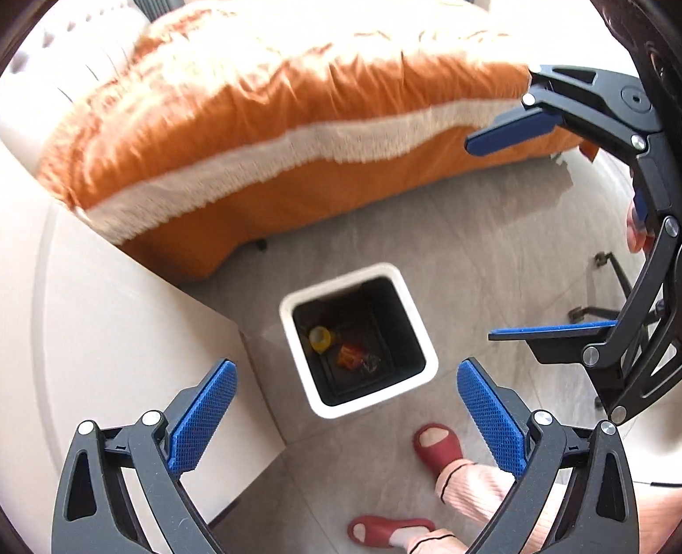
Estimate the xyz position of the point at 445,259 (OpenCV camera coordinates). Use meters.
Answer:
(0.317, -0.056, 0.780)

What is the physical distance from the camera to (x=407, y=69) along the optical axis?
376 mm

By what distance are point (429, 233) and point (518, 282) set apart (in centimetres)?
34.0

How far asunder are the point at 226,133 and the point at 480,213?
82.8 cm

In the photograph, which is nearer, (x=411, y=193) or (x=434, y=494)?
(x=434, y=494)

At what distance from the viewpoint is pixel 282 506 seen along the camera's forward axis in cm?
52.3

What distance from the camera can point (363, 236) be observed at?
0.81 metres

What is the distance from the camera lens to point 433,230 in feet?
2.69

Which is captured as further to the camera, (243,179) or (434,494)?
(434,494)

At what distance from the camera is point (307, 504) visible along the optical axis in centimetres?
52.7

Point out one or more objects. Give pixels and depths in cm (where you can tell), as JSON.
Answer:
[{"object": "white square trash bin", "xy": [300, 346], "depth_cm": 41.5}, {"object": "white cabinet", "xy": [101, 329]}, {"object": "orange-red wrapper", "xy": [349, 356], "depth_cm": 64.6}, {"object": "clear crumpled wrapper", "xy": [371, 363]}, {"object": "orange cover", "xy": [264, 126], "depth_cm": 36.2}]

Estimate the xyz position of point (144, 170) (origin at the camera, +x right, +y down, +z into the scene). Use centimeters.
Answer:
(-30.7, -17.2, 31.8)

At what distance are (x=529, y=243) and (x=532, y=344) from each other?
931 millimetres

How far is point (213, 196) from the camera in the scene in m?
0.42

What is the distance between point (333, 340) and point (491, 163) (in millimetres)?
745

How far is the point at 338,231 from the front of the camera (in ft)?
2.71

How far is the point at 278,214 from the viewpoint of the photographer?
23.49 inches

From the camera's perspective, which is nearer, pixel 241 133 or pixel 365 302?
pixel 241 133
